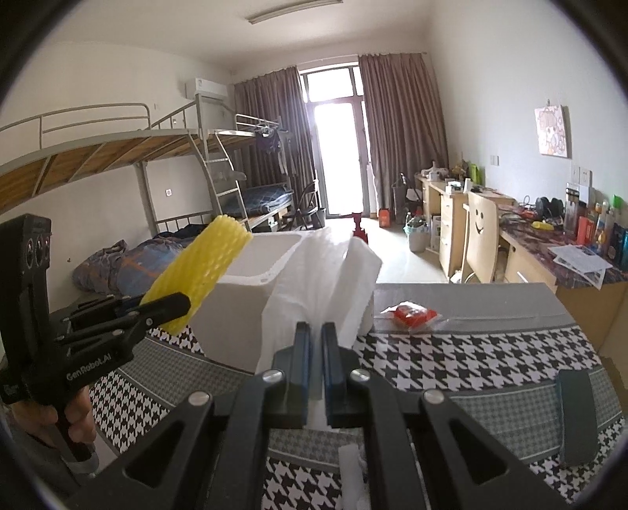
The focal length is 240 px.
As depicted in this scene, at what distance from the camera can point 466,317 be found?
1.210 feet

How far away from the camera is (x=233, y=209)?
305.0 centimetres

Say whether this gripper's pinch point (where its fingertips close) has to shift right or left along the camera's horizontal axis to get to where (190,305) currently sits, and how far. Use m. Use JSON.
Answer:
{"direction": "left", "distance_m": 0.098}

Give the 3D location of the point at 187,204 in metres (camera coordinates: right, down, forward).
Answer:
(-1.666, -0.827, 2.775)

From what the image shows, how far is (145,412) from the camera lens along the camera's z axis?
0.823 feet

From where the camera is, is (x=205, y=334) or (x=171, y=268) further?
(x=205, y=334)

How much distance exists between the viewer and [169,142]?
161.0 centimetres

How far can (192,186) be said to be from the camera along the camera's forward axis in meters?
2.84

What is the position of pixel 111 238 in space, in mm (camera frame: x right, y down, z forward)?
(-1999, -284, 1730)

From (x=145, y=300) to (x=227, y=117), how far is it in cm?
428.7

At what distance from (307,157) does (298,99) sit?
1.01 metres

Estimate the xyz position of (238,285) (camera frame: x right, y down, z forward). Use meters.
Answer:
(-0.082, 0.019, 0.254)

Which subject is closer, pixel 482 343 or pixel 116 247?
pixel 482 343

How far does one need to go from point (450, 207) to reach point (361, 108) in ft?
8.49

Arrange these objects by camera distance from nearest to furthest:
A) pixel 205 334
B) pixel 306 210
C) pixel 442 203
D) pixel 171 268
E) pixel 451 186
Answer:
pixel 171 268
pixel 205 334
pixel 451 186
pixel 442 203
pixel 306 210

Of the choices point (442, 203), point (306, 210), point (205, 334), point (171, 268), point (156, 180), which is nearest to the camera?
point (171, 268)

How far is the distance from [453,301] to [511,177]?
1704 mm

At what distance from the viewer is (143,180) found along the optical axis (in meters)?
2.04

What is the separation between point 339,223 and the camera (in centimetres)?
373.3

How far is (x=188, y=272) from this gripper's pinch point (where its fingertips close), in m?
0.12

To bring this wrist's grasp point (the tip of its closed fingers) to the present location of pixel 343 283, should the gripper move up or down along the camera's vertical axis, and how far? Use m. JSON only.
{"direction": "up", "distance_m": 0.028}

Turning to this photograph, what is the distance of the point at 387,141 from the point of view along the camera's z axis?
3116mm

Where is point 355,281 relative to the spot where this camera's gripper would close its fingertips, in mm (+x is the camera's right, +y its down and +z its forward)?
(23, -29, 8)

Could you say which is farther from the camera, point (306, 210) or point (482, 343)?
point (306, 210)

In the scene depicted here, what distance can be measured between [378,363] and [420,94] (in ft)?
12.67

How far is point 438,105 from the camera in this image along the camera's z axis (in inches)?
103.12

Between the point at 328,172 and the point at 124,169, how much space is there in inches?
117.91
